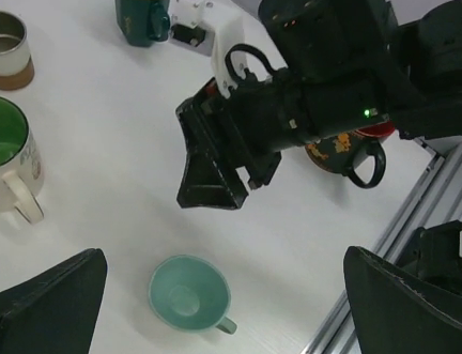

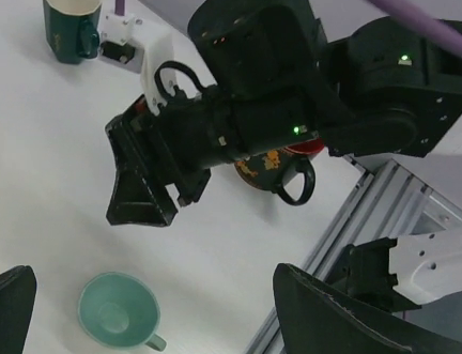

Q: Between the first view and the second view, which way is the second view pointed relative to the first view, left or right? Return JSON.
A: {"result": "right"}
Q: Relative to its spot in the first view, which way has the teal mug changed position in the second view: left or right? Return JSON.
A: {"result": "left"}
